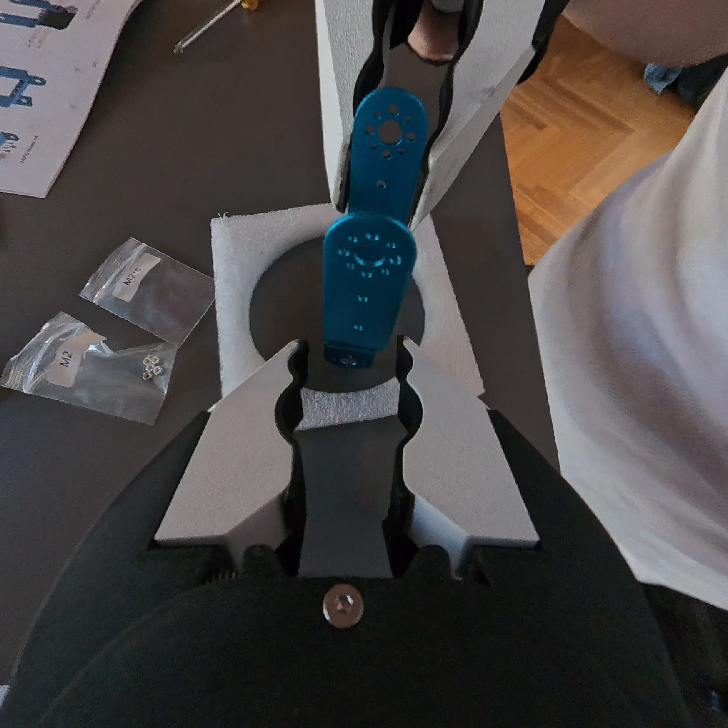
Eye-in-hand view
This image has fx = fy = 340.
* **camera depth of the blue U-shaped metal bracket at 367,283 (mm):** 101
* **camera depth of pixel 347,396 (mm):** 152
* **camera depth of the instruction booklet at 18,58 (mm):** 220
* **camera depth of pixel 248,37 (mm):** 250
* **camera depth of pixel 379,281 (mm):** 100
